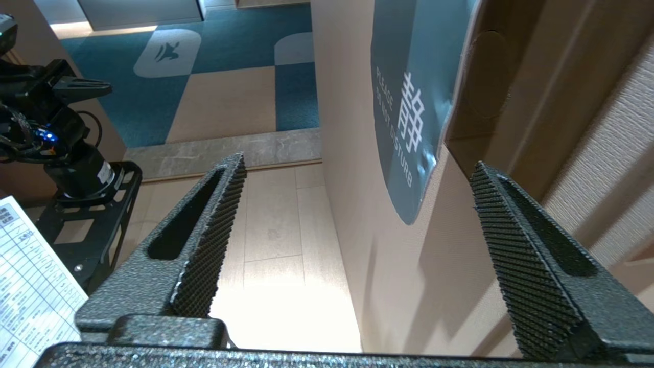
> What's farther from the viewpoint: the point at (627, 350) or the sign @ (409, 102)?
The sign @ (409, 102).
